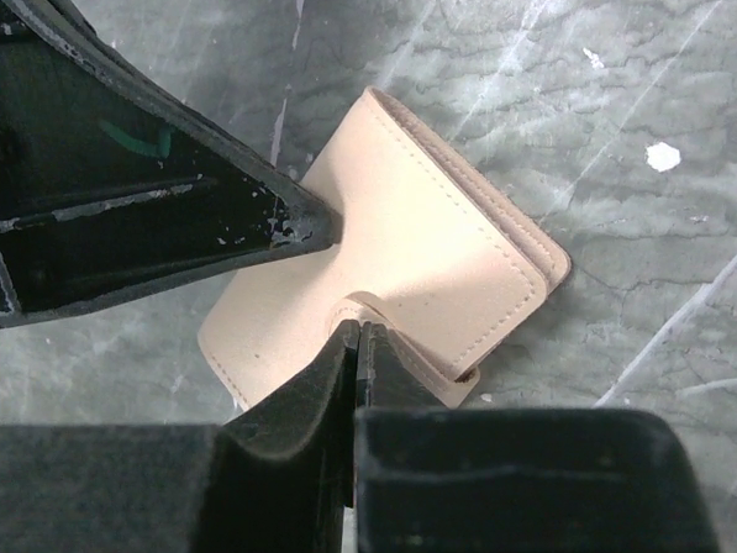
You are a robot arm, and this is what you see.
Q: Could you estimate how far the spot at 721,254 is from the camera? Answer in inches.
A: 5 in
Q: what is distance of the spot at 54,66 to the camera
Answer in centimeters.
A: 12 cm
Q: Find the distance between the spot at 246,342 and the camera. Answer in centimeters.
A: 18 cm
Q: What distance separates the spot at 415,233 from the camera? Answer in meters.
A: 0.14 m
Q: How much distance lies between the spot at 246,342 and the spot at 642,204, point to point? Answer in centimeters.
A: 12 cm
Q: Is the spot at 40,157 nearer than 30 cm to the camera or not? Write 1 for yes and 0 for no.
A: 1
